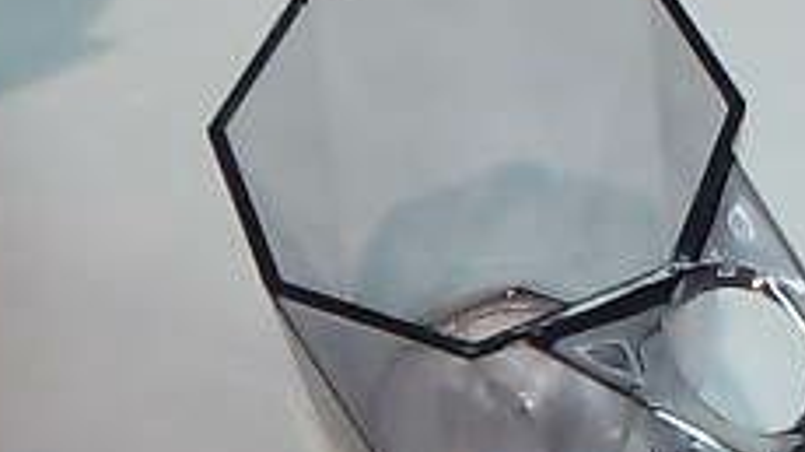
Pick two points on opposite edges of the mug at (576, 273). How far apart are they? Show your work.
Real size ≈ 7.6 cm
Edges: (312, 386), (757, 197)
Size in pixels = √((757 - 312)² + (386 - 197)²) = 483 px
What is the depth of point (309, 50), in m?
0.260
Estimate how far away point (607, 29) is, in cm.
26.8
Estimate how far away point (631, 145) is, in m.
0.287
